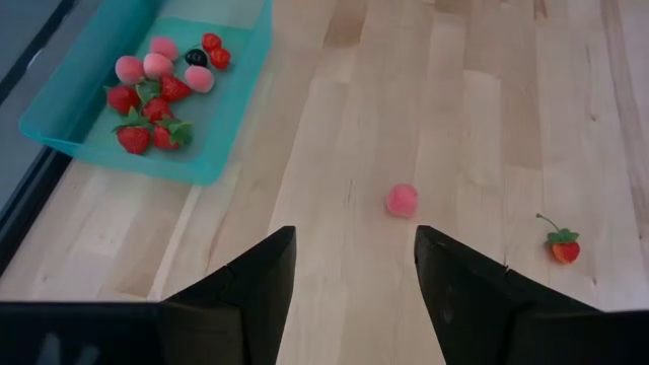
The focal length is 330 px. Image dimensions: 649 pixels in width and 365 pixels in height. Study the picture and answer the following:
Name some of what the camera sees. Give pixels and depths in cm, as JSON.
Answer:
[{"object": "dark berry", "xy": [196, 58], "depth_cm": 40.3}]

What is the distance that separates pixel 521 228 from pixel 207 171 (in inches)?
12.88

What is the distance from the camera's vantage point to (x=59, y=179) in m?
0.355

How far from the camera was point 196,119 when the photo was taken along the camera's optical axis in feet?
1.280

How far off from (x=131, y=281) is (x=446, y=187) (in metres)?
0.334

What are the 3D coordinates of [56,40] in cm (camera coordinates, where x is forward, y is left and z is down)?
(44.2, 36.9, -19.9)

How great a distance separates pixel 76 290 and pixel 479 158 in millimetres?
436

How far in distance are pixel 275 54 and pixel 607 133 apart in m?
0.422

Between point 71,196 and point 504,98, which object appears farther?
point 504,98

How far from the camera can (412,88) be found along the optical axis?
411 mm

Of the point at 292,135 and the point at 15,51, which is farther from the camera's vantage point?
the point at 15,51

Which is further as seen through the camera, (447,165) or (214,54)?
(214,54)

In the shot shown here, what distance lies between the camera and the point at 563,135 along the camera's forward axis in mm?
386

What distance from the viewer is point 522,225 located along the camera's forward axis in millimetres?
341

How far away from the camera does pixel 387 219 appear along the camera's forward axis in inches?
13.48

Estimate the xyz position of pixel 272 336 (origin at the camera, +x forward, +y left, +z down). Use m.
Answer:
(0.080, 0.014, 0.037)

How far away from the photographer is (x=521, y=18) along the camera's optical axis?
464mm

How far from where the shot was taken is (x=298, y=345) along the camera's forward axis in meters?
0.293
